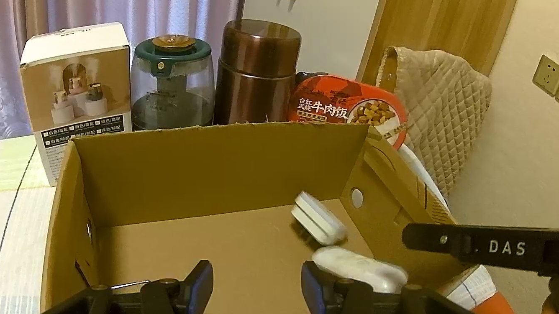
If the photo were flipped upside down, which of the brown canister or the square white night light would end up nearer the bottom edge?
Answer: the brown canister
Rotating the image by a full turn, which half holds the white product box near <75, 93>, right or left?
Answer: left
